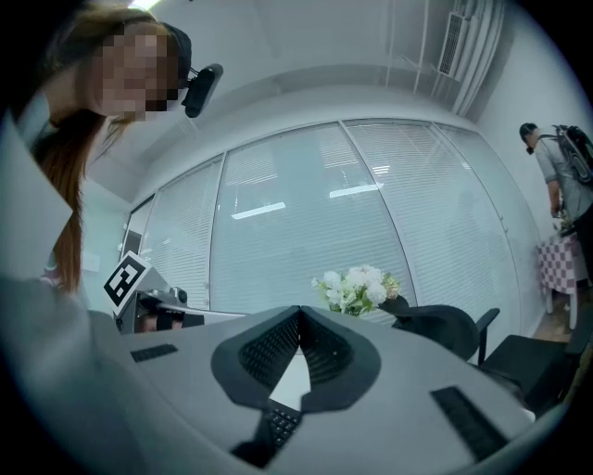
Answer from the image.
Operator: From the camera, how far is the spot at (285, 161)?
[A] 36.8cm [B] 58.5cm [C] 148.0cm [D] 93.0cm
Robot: D
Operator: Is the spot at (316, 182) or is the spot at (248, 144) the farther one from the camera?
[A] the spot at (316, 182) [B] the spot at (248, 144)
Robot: B
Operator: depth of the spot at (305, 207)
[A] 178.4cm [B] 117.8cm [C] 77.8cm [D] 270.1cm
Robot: C
